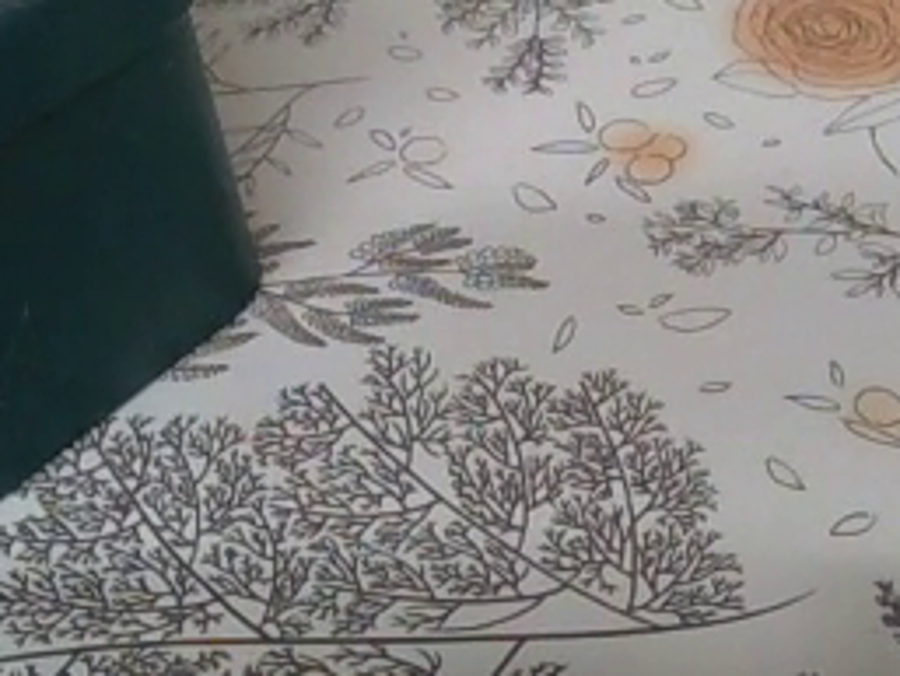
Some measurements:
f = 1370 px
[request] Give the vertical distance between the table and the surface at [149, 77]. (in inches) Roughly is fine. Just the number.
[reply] 2
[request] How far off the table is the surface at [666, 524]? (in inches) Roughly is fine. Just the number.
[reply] 0
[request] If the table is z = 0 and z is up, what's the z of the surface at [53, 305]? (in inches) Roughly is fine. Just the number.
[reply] 1
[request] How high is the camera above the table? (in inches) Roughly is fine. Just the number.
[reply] 7
